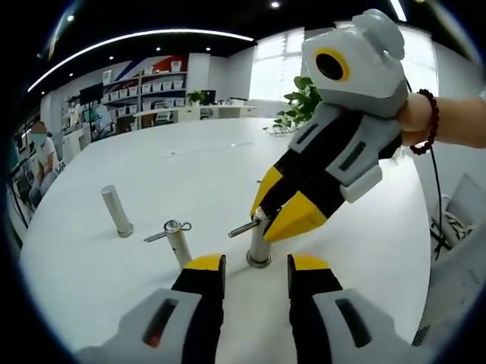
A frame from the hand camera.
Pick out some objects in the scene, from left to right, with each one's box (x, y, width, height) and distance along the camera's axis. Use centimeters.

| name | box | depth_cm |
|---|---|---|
| white storage bin | [128, 86, 9, 11] | 310.4 |
| white desk | [134, 105, 123, 18] | 258.0 |
| white storage bin | [142, 83, 10, 11] | 331.8 |
| white storage bin | [165, 98, 10, 10] | 396.8 |
| white storage bin | [171, 61, 10, 12] | 351.0 |
| green potted plant | [188, 90, 16, 16] | 282.5 |
| black monitor | [201, 90, 15, 15] | 318.7 |
| green potted plant | [271, 77, 50, 56] | 65.0 |

